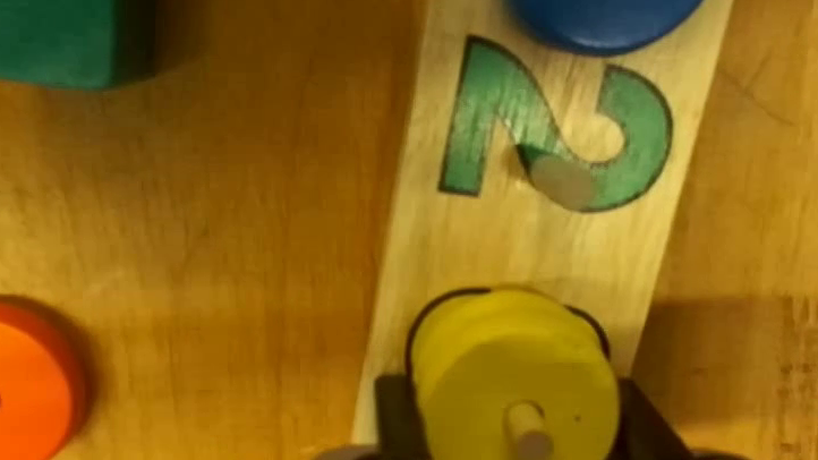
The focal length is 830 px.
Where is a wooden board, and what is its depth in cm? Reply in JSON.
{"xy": [508, 92], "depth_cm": 14.9}
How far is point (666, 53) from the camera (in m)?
0.15
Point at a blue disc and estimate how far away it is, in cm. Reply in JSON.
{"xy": [598, 1], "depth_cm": 13.3}
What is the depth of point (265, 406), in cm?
18.1
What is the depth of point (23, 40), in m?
0.12
